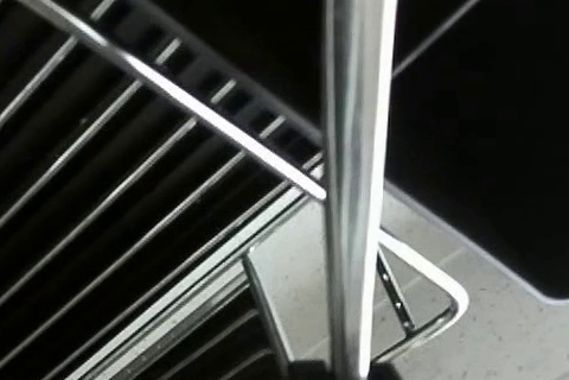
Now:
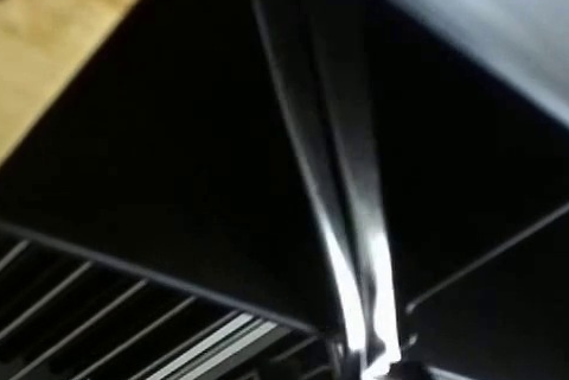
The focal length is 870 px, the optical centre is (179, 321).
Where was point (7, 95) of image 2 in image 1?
out of view
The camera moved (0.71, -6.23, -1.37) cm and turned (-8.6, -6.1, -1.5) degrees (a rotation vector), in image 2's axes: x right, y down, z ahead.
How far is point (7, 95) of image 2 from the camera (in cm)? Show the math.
Match in image 1: out of view, so can't triangulate
Estimated depth ~ 9.6 cm
